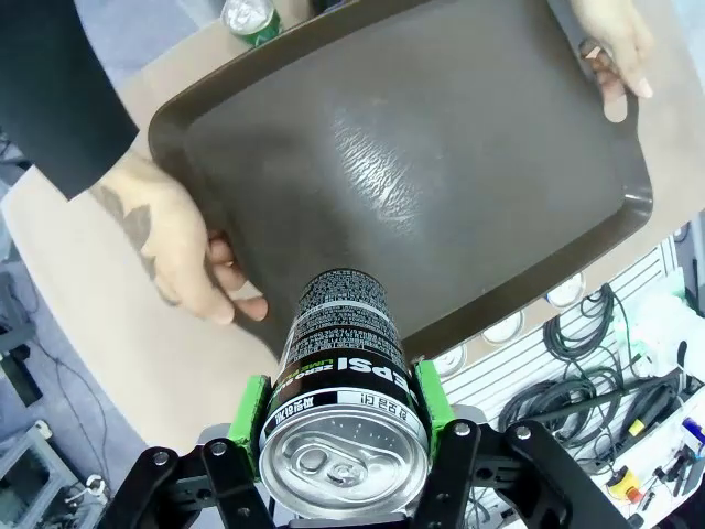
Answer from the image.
Input: How much is the distance from the can at pixel <336, 332> to the tray at pixel <441, 165>?
Output: 8.9 in
Input: Out of the tray at pixel <441, 165> and the can at pixel <336, 332>, which one is the farther away?
Output: the tray
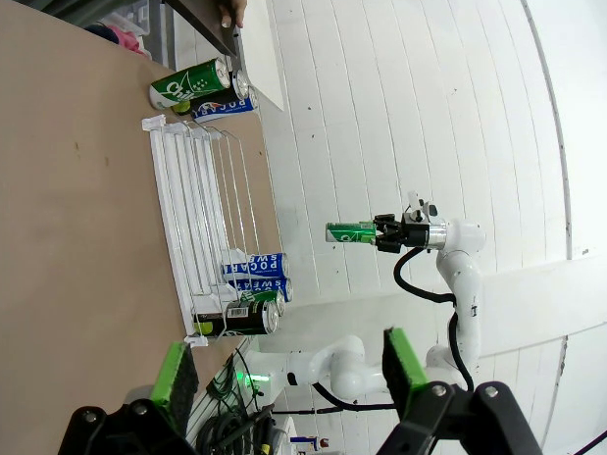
Input: How much is the distance from the green can at pixel <351, 233> to the surface at <97, 199>?
Output: 24.9 in
Input: Out of the surface at <470, 213> and the green can at pixel <351, 233>, which one is the farther away?
Output: the surface at <470, 213>
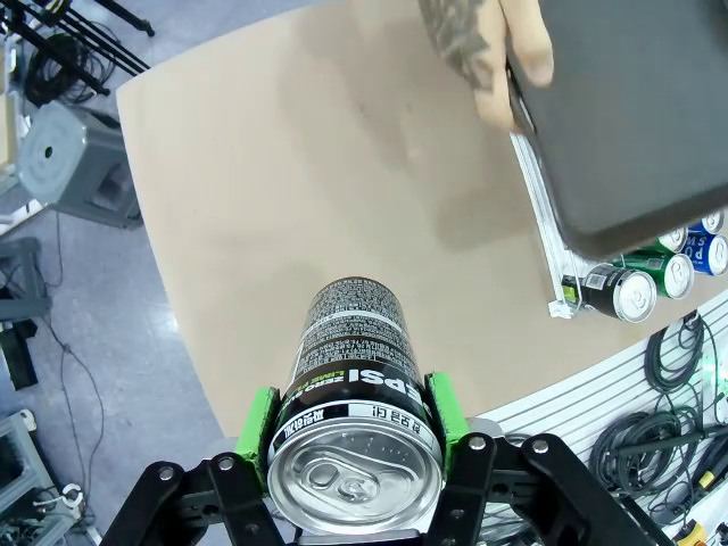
Input: How much is the distance from the surface at <88, 495> to the Pepsi can at pixel <354, 363>?
Output: 84.0 in
Input: Out of the surface at <386, 361> and the surface at <150, 371>, which one is the farther away?
Output: the surface at <150, 371>
